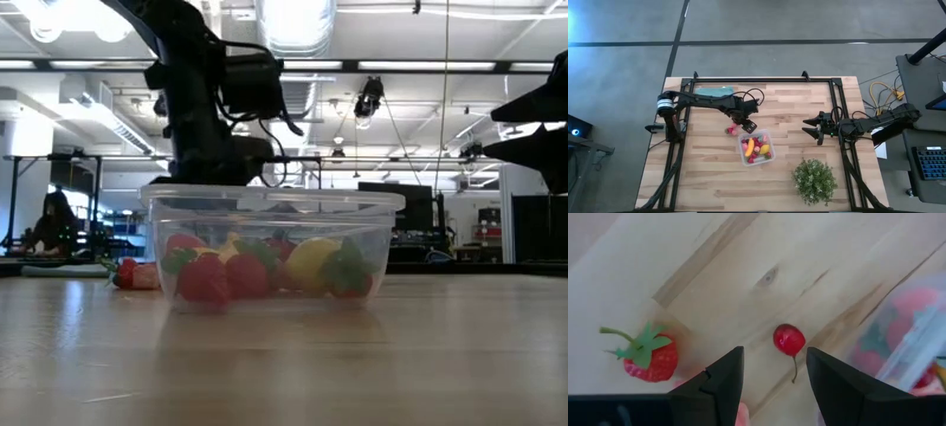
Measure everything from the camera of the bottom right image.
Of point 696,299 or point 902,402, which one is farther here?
point 696,299

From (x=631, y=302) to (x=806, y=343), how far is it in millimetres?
138

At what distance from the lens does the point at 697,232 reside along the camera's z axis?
0.129m

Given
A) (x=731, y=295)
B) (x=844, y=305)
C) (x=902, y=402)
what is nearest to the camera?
(x=902, y=402)

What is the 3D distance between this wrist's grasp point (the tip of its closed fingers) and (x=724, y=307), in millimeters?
59

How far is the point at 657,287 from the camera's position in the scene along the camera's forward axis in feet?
0.435

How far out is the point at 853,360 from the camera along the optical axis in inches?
6.47

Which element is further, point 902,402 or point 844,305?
point 844,305

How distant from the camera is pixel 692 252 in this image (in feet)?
0.432

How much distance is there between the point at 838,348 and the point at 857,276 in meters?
0.065

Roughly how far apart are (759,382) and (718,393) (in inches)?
4.34

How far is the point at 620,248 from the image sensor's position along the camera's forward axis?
123 millimetres

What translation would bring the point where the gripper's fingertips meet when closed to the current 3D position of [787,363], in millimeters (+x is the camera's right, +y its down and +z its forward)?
(15, 17, 57)

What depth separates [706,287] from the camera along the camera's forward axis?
13.9 cm

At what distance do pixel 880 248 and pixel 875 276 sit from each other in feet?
0.076

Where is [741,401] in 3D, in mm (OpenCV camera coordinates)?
(-15, 69, 167)

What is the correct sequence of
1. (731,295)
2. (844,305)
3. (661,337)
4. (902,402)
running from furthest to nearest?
(844,305)
(731,295)
(661,337)
(902,402)

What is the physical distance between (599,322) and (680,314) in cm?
5.4

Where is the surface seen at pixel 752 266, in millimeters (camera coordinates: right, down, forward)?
(-5, -41, 142)

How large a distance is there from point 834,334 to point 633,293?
0.162 m

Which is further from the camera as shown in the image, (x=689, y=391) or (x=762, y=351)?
(x=762, y=351)

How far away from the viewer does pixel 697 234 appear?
13.0 centimetres

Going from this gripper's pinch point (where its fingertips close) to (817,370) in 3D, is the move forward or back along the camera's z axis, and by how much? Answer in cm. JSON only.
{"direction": "back", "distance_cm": 1.9}

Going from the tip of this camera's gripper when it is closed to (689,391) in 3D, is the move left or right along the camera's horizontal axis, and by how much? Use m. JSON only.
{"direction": "left", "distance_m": 0.031}

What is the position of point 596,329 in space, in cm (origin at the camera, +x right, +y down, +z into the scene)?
(-11.3, 0.5, 13.2)

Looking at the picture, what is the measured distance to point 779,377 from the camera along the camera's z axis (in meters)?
0.168

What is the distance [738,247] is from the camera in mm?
137
